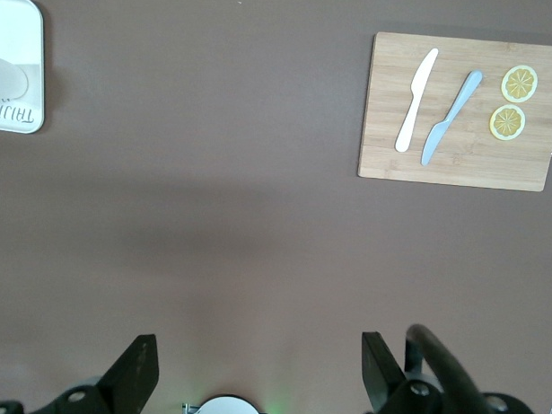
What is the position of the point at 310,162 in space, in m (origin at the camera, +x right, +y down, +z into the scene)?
(0.061, -0.078, 0.621)

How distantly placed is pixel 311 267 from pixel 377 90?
13.25 inches

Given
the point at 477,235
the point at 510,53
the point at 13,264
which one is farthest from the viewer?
the point at 13,264

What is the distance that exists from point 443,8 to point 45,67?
683mm

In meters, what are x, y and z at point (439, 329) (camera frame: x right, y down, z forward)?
(0.322, 0.241, 0.672)

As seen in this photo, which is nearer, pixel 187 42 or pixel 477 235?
pixel 187 42

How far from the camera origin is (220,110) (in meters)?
0.609

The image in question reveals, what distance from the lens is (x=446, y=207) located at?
24.66 inches

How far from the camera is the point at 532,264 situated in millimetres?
640

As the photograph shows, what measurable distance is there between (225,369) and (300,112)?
527 mm

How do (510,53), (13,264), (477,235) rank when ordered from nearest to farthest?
(510,53) < (477,235) < (13,264)

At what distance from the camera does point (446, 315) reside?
0.666 meters

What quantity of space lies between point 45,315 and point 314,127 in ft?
2.117

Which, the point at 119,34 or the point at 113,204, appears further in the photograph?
the point at 113,204

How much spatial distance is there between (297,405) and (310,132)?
0.556 m

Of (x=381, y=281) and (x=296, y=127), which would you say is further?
(x=381, y=281)

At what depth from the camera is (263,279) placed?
0.665m

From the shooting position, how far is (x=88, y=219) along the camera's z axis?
655 mm

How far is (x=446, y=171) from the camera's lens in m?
0.604

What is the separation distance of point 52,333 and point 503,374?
0.920m

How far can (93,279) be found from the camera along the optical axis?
67.7 centimetres

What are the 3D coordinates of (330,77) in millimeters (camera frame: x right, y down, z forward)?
(94, -221, 593)

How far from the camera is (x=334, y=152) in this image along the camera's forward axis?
0.616m
